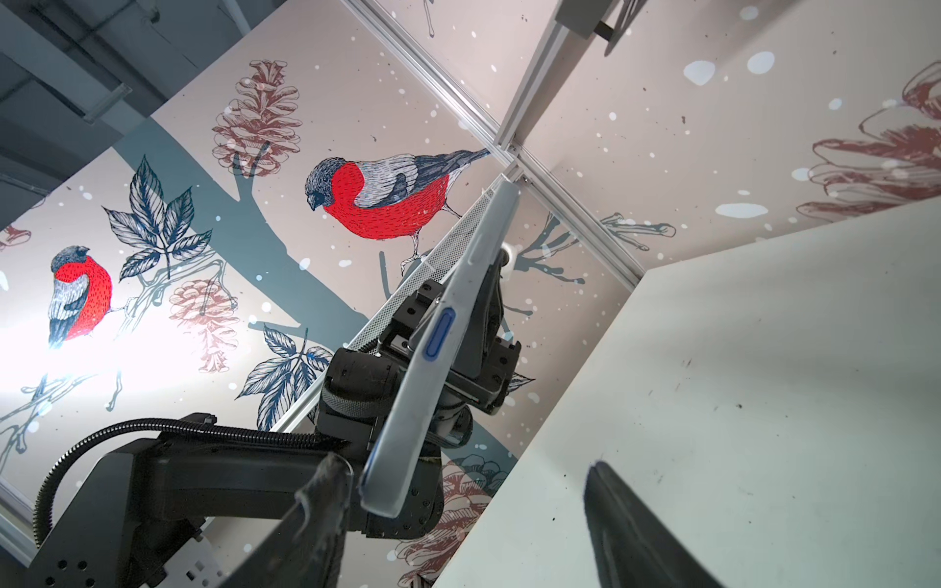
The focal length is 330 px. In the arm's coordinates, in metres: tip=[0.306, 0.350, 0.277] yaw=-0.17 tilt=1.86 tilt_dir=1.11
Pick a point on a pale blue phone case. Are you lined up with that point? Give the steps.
Pale blue phone case: at (447, 326)
Going straight down, the gripper lands: below the image
Gap right in the image ≈ 0.021 m
Gap up in the image ≈ 0.030 m
Image right, in the arm's axes = (cos(yaw), sin(yaw)) = (cos(-0.17), sin(-0.17)) = (0.986, -0.169)
Image up, in the arm's axes = (-sin(yaw), cos(yaw)) = (0.169, 0.986)
Move = gap right · image right + gap up · image up = 0.021 · (0.986, -0.169) + 0.030 · (0.169, 0.986) = (0.026, 0.026) m
Goal = tip + move = (0.306, 0.350) + (0.026, 0.026) = (0.332, 0.376) m
Distance to move = √(0.026² + 0.026²) = 0.037 m
Lined up (within 0.02 m)? 0.037 ≥ 0.02, so no
